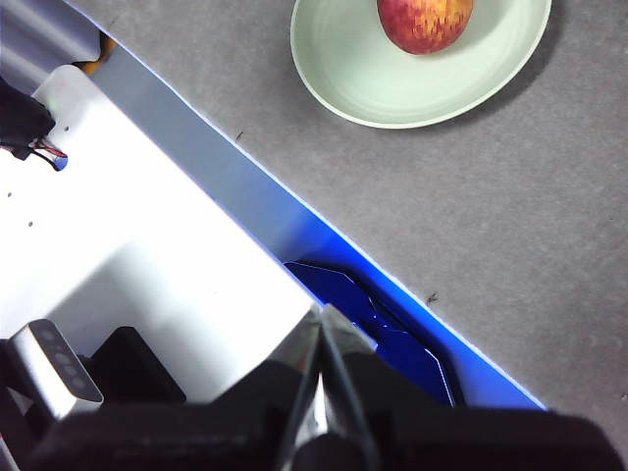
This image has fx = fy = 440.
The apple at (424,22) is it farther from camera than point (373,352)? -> Yes.
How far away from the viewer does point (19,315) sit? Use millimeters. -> Approx. 429 millimeters.
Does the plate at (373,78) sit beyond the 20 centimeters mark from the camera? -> Yes.
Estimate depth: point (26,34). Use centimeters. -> Approx. 135 centimeters.
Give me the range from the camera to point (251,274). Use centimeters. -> Approx. 36 centimeters.
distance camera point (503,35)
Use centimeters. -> Approx. 34 centimeters.
